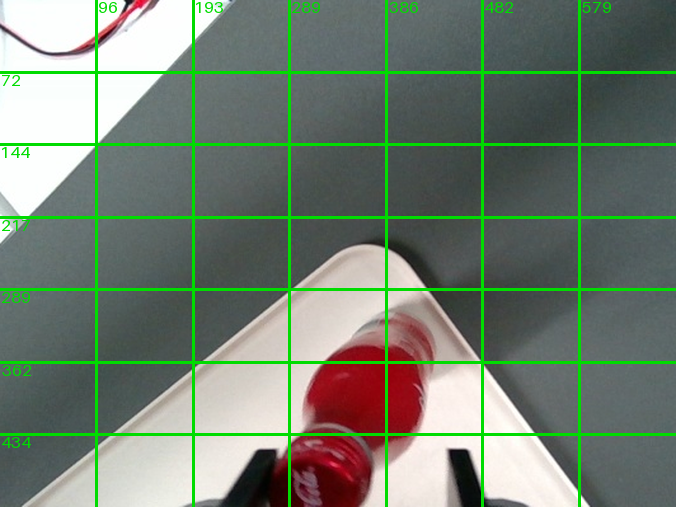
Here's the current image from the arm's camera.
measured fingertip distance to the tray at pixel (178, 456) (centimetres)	23.2
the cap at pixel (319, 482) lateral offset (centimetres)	left: 0.7
